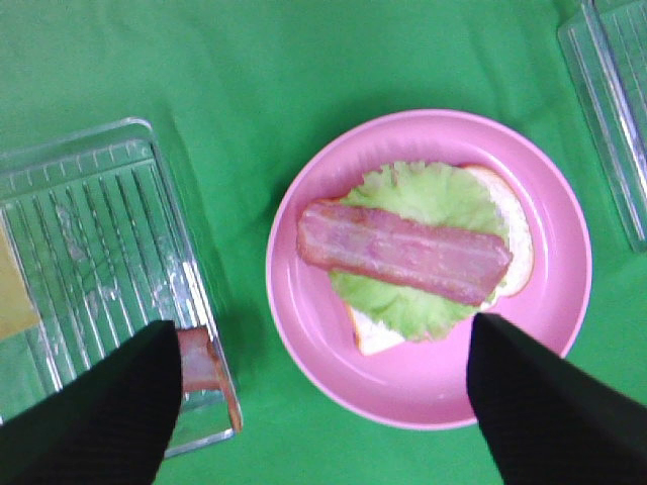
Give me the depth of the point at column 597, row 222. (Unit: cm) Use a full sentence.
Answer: Measured from the camera, the point at column 597, row 222 is 35.9 centimetres away.
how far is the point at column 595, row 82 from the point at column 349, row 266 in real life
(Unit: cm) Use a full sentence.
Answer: The estimated distance from the point at column 595, row 82 to the point at column 349, row 266 is 21.7 centimetres.
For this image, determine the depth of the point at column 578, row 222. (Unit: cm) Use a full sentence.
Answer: Measured from the camera, the point at column 578, row 222 is 32.5 centimetres away.
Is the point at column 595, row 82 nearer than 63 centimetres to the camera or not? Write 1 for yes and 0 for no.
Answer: 1
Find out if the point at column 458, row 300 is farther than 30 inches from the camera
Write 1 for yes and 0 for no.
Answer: 0
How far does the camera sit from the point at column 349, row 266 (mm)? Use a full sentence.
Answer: The z-distance from the camera to the point at column 349, row 266 is 313 millimetres.
